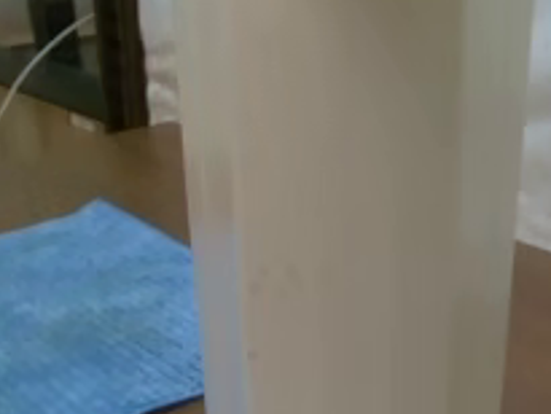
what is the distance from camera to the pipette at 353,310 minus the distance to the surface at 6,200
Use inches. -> -27.9
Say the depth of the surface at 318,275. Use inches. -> 2.4
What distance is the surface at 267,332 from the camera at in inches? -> 2.5
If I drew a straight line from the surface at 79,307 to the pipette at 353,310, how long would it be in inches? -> 20.5
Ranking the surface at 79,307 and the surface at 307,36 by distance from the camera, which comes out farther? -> surface at 79,307
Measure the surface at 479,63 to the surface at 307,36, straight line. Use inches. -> 0.5
